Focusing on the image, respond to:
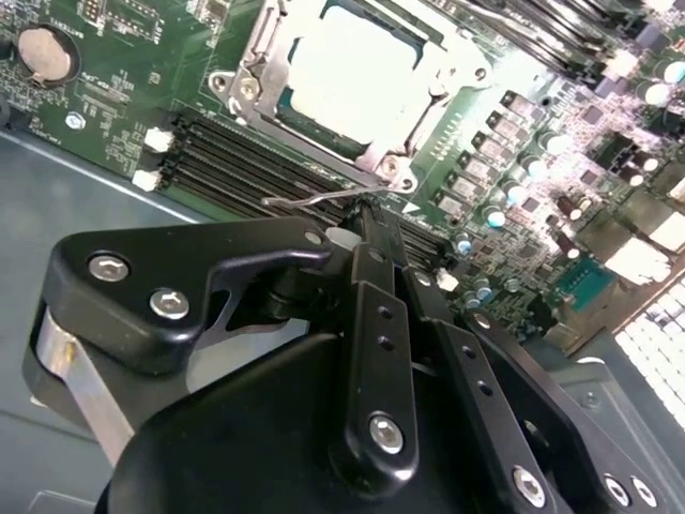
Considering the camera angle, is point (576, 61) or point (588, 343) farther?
point (588, 343)

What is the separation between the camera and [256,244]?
100mm

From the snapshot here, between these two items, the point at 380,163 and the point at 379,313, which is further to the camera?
the point at 380,163

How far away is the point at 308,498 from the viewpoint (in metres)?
0.058

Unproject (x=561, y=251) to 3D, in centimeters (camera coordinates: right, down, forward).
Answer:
(11.5, -0.1, 22.0)

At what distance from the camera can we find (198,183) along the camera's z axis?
202mm

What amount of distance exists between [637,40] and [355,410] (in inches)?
6.72

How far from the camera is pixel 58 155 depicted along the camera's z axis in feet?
0.638

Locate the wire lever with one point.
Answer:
(344,194)

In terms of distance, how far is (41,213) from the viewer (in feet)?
0.623

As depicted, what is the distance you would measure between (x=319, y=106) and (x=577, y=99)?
0.364 feet

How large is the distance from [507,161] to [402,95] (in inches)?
2.37

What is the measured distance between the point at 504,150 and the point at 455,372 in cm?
13.6

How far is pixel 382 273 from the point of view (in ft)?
0.380

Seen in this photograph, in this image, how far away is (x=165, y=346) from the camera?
2.72 inches

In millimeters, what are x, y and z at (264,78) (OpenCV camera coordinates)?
(-31, -72, 173)

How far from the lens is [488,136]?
0.610 ft

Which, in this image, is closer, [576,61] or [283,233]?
[283,233]
